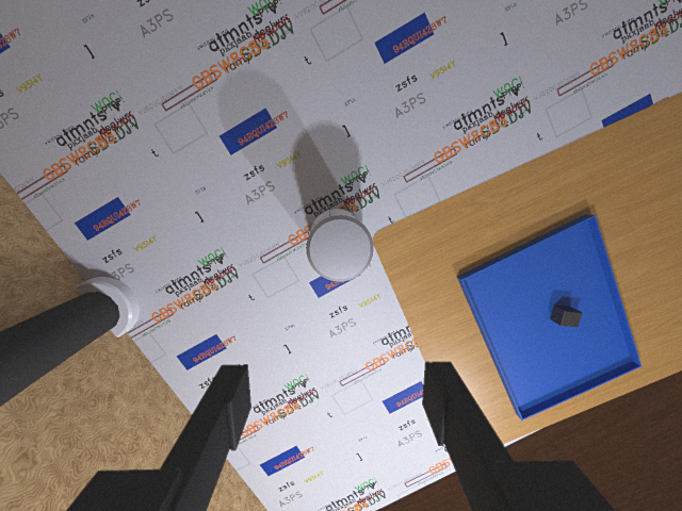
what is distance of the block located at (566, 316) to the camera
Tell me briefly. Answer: Around 46.1 cm.
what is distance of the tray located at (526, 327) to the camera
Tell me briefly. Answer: Around 48.9 cm.
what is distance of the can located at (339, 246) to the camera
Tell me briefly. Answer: Around 33.9 cm.
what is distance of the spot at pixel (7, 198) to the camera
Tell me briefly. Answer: Around 40.0 cm.
